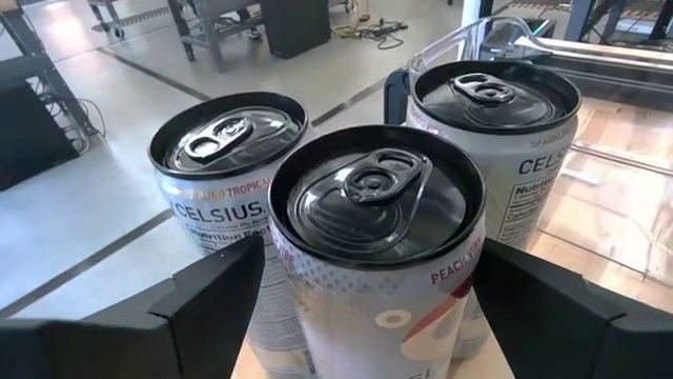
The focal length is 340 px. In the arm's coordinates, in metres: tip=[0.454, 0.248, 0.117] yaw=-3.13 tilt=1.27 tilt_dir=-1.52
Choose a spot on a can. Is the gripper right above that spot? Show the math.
Can: at (376, 191)
Where the gripper would land: (370, 251)
Error right in the picture ~ 0.004 m
Error up in the picture ~ -0.005 m, after correcting for the viewing angle (in raw pixels, the point is above the landing spot)
Picture right, in the arm's axes = (cos(yaw), sin(yaw)) = (cos(-3.13), sin(-3.13)) = (-1.000, -0.012)
Picture up, in the arm's axes = (-sin(yaw), cos(yaw)) = (0.012, -1.000)
Move = error right * picture right + error up * picture up = 0.004 * (-1.000, -0.012) + (-0.005) * (0.012, -1.000) = (-0.004, 0.005) m
Target = tip + move = (0.454, 0.248) + (-0.004, 0.005) = (0.450, 0.253) m
Distance to move = sqrt((-0.004)**2 + 0.005**2) = 0.006 m
Lined up (within 0.02 m)? 0.006 < 0.02, so yes
